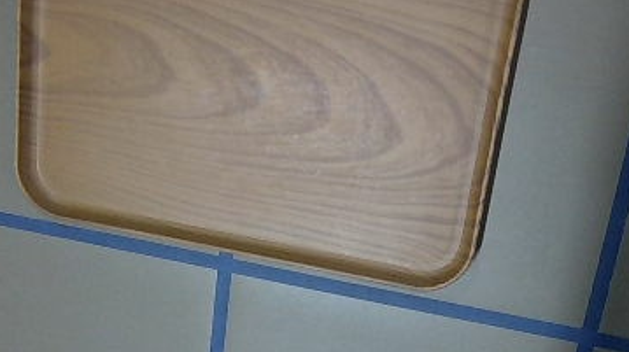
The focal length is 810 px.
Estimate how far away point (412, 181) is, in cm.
50.0
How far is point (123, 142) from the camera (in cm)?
52.8
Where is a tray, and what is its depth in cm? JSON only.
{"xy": [267, 70], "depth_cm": 49.7}
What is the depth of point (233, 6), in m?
0.490
